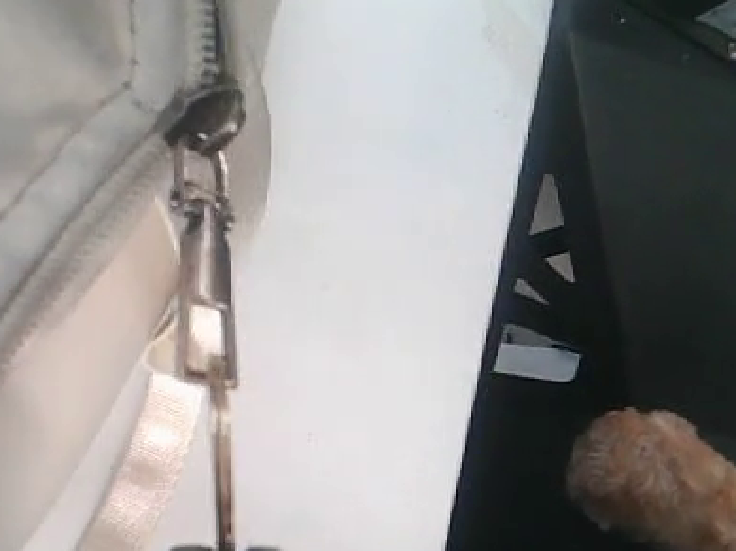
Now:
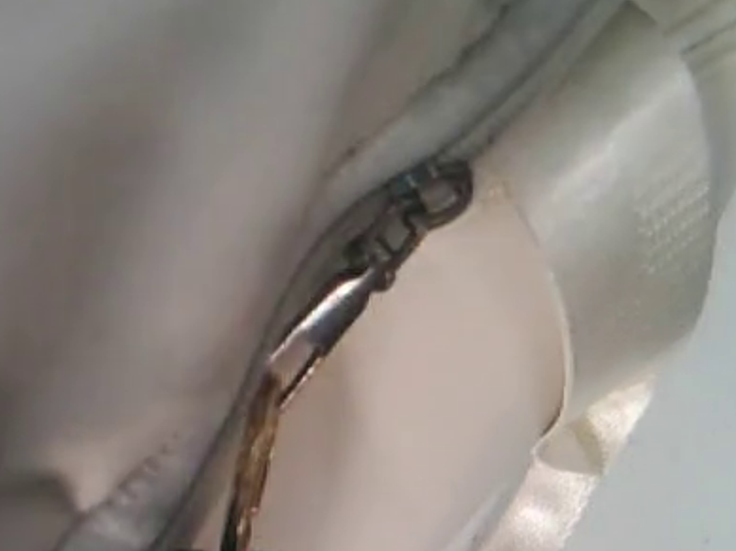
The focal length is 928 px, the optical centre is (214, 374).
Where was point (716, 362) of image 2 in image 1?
[310, 265]
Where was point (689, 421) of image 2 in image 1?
[297, 316]
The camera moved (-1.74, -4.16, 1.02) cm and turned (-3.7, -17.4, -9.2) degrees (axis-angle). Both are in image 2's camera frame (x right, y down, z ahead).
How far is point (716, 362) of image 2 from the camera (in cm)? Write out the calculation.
Match in image 1: (310, 265)
Lens distortion: small
With the camera's turn undone = (310, 265) rotated by (3.7, 17.4, 9.2) degrees = (639, 234)
Disparity in y = 234 - 362 = -128 px
Pixels from centre = 234 - 374 = -140 px
Depth = (focal length · move down - pixels from centre · move ahead) / disparity = (928 · (-4.16) - (-140) · 1.02) / (-128) = (-3860.48 - (-142.8)) / (-128) = -3717.68 / (-128) = 29.0 cm
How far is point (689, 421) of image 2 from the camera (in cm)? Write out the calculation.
Match in image 1: (297, 316)
Lens distortion: small
With the camera's turn undone = (297, 316) rotated by (3.7, 17.4, 9.2) degrees = (613, 288)
Disparity in y = 288 - 421 = -133 px
Pixels from centre = 288 - 374 = -86 px
Depth = (focal length · move down - pixels from centre · move ahead) / disparity = (928 · (-4.16) - (-86) · 1.02) / (-133) = (-3860.48 - (-87.72)) / (-133) = -3772.76 / (-133) = 28.4 cm
